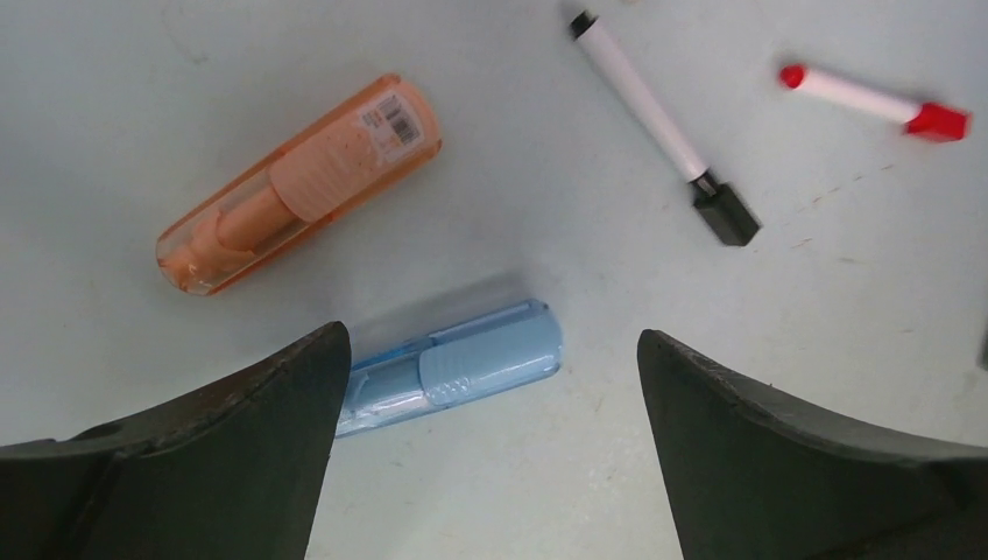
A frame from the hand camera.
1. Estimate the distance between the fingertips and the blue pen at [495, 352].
0.5 inches.
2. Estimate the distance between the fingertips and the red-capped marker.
8.8 inches.
